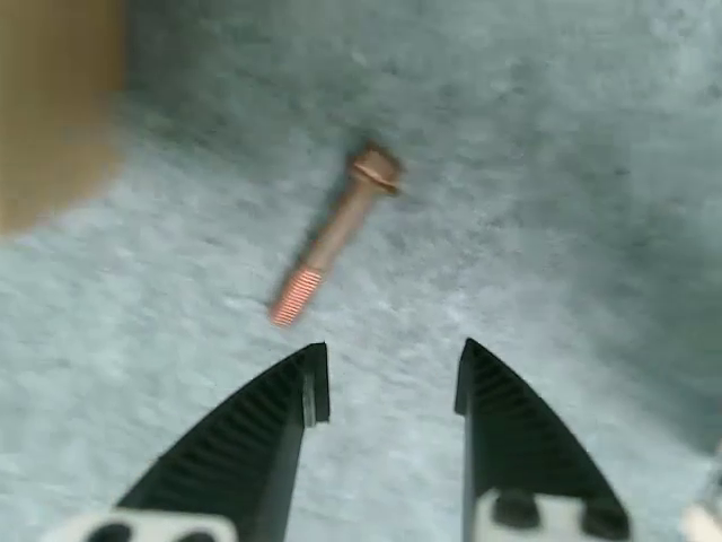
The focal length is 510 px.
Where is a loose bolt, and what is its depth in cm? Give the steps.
Location: (340, 232)
Opposite edges: (280, 293), (390, 157)
Size in the image = √((390 − 280)² + (293 − 157)²) = 175 px
Physical size ≈ 6.5 cm
Distance from the camera = focal length × physical size / size in the image = 510 × 6.5 / 175 = 18.9 cm
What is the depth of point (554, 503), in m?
0.08
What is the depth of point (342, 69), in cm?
16.2
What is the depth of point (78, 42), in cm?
13.5
